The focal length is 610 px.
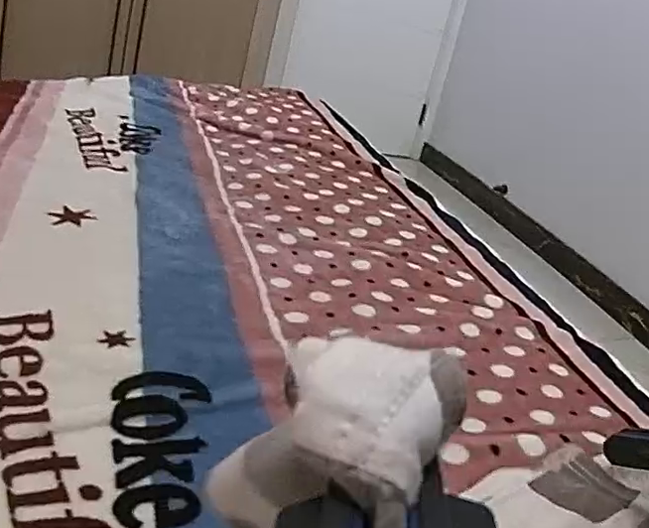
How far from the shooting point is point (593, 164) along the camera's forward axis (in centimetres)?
196.3

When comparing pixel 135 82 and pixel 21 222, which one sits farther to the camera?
pixel 135 82

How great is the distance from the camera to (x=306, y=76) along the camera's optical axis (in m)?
2.66

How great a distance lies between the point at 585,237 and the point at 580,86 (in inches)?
21.97

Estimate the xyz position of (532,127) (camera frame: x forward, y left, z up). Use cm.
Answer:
(227.2, -81.5, 55.0)

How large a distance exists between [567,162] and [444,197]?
2.098ft

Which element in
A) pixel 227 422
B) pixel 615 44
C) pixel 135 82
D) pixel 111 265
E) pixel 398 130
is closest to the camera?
pixel 227 422

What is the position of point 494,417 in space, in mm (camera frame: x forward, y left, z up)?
(412, -120, -109)

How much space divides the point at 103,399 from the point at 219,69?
175.9 centimetres

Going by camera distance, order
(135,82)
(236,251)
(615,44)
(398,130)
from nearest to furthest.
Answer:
1. (236,251)
2. (135,82)
3. (615,44)
4. (398,130)

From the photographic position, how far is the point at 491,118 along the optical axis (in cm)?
252.1

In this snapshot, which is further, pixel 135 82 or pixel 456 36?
pixel 456 36

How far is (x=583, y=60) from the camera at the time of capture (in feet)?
6.54

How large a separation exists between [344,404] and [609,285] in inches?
79.59

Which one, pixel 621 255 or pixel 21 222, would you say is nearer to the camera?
pixel 21 222

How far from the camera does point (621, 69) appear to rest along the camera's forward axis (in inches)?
71.60

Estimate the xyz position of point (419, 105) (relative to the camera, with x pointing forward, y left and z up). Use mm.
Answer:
(2915, -459, 786)

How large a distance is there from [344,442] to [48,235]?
1.743 ft

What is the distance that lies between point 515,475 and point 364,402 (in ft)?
0.93

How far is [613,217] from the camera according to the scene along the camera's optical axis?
1880mm

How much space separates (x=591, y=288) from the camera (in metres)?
1.94

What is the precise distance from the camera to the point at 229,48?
6.319 feet

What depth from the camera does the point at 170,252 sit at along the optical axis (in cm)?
56.1
